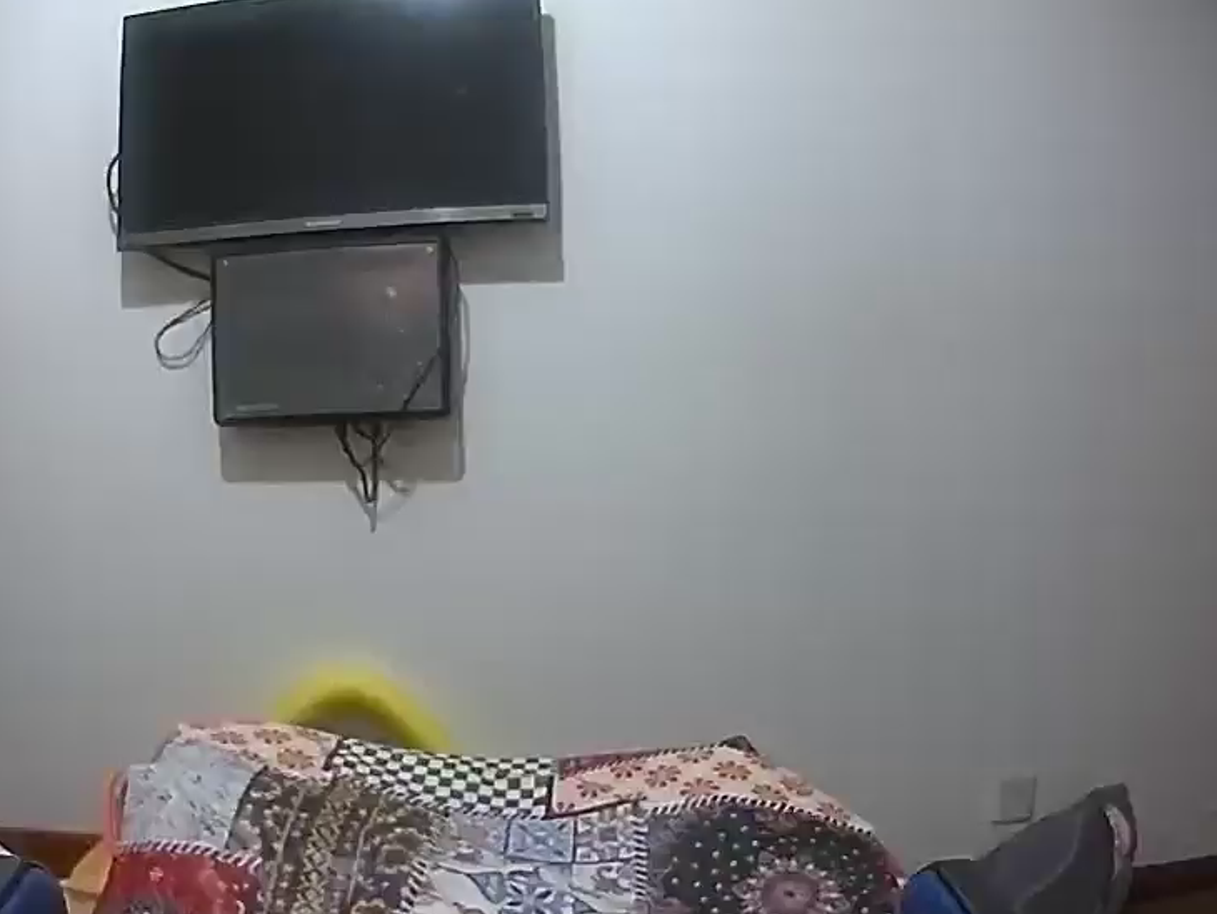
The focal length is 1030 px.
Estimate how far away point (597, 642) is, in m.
1.741
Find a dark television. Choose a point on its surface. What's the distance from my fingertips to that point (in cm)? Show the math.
Where the fingertips would meet: pixel (478, 874), depth ~ 12.9 cm
Dark television: pixel (322, 332), depth ~ 161.5 cm
Forward = object depth - fingertip depth = 161.5 - 12.9 = 148.6 cm
Right of the fingertips ~ -23.7 cm
Down from the fingertips ~ -45.1 cm
Straight-line distance = sqrt(forward**2 + right**2 + down**2) = sqrt(148.6**2 + (-23.7)**2 + (-45.1)**2) = 157.1 cm
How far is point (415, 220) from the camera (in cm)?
158.5
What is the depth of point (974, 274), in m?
1.580
